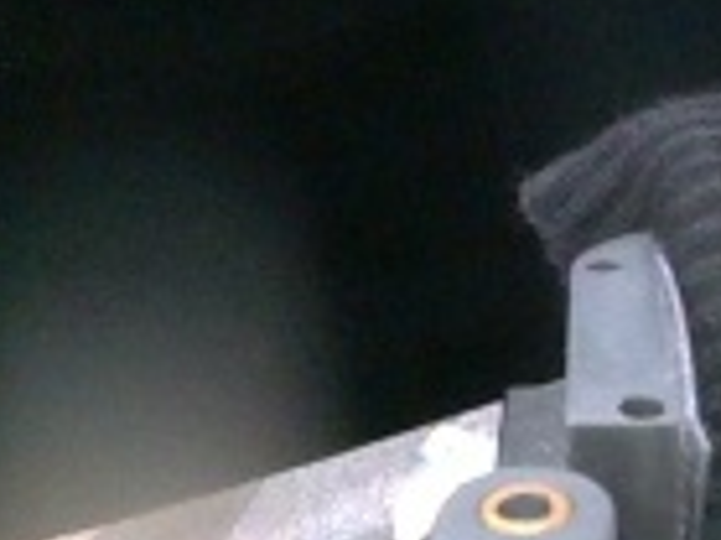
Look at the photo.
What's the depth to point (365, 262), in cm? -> Roughly 144 cm.
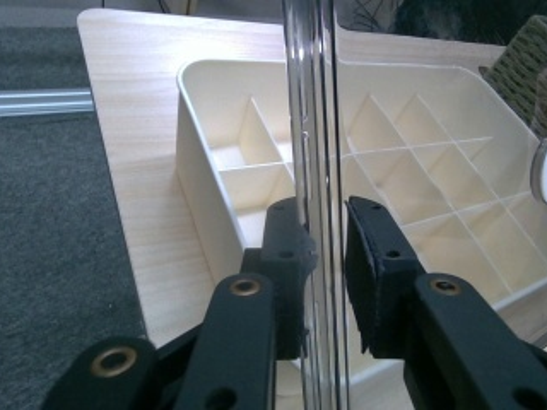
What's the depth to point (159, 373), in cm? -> Roughly 6 cm.
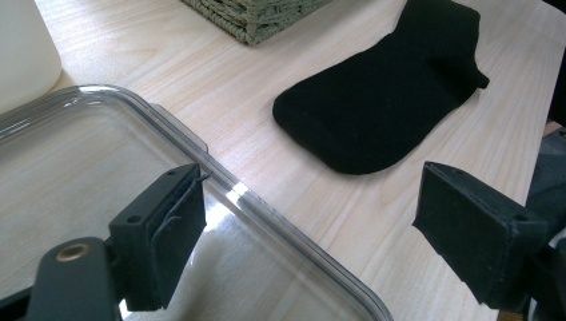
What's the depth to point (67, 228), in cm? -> Roughly 12 cm.
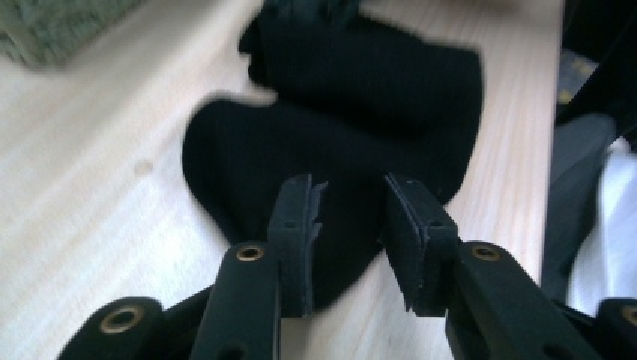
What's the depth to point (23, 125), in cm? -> Roughly 11 cm.
